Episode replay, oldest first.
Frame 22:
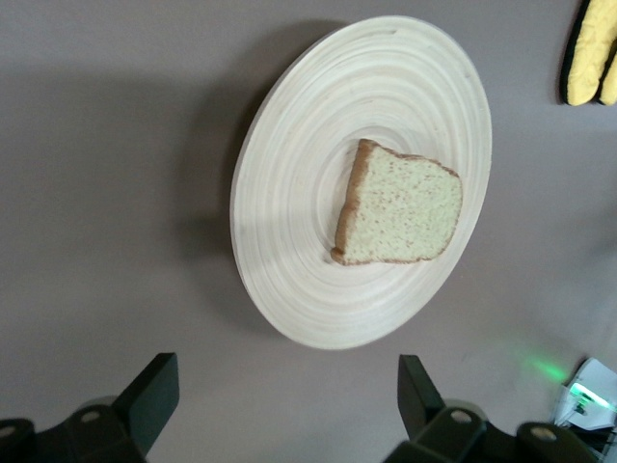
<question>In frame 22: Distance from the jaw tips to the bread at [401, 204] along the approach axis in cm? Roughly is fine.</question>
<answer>21</answer>
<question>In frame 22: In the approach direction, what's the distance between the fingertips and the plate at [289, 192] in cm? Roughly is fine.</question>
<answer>16</answer>
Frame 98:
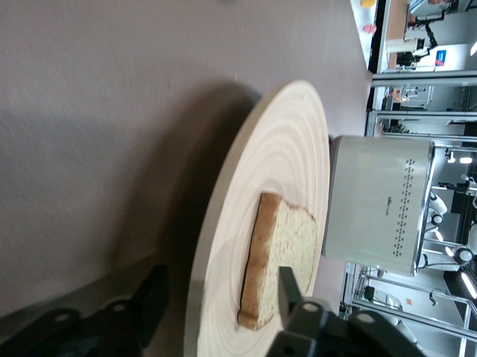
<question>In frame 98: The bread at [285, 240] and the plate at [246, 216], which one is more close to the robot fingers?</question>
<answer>plate</answer>
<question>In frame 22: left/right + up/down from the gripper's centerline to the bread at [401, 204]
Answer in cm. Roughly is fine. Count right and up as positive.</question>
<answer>[+10, +8]</answer>
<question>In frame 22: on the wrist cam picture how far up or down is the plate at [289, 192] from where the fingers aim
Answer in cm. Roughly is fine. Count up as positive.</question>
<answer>+8</answer>
